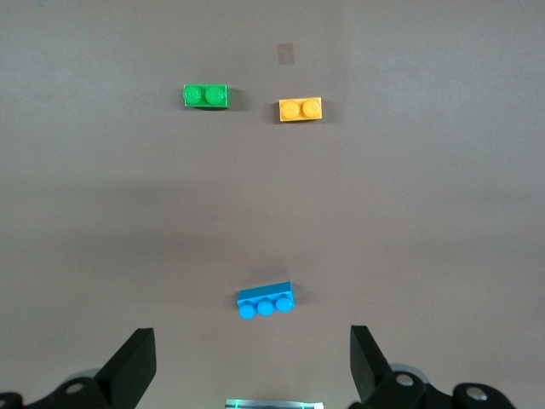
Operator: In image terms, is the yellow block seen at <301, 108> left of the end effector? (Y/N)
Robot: N
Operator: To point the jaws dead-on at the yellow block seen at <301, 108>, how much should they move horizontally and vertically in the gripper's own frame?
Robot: 0.049 m to the right, 0.180 m up
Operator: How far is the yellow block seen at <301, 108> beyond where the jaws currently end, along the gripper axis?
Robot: approx. 0.338 m
